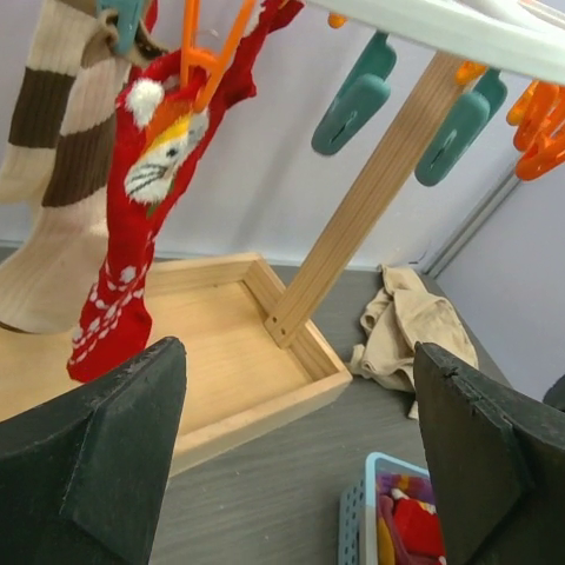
how far forward along the gripper's axis is the orange clip at (200, 58) relative to the finger tips 5.5 inches
sideways move needed to align with the orange clip at (200, 58)? left: 1.7 inches
Robot self-check: advance 3 inches in gripper direction; still short of the red sock? Return a boolean. true
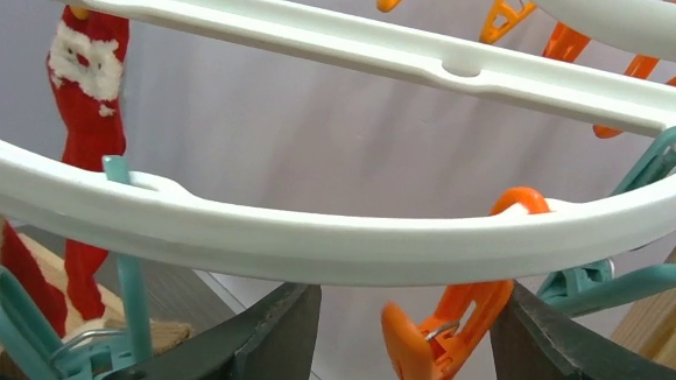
sideways move needed to align with the orange clip at (431, 349)? right: 0.3 inches
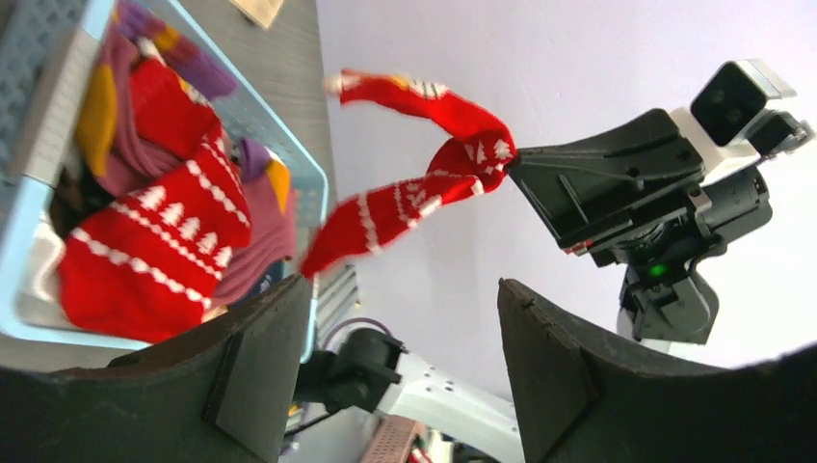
sideways move needed to align with the red sock at (148, 251)? left: 5.6 inches
